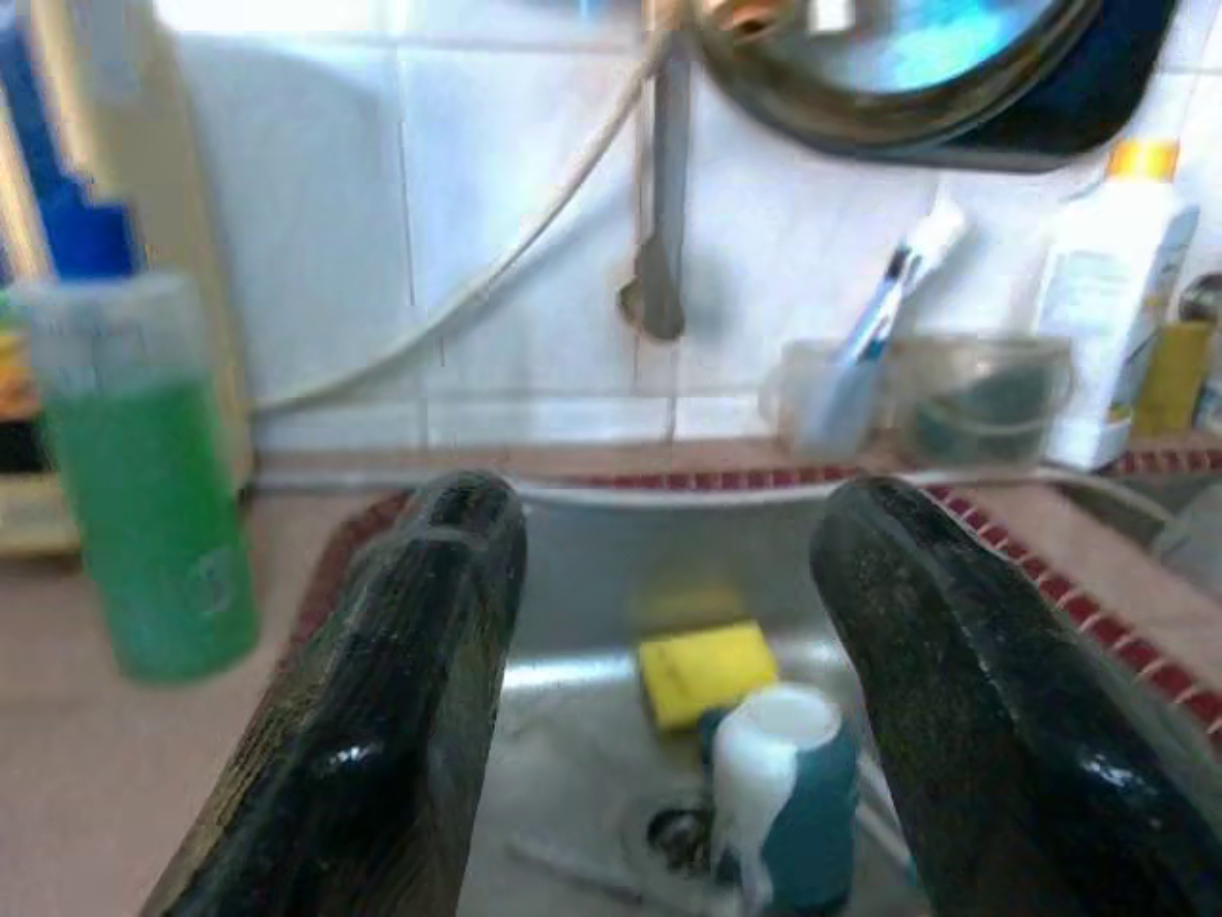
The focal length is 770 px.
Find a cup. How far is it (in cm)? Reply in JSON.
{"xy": [781, 791], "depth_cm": 38.9}
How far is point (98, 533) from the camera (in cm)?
29.4
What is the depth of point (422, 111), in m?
0.48
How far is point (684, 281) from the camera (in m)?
0.56
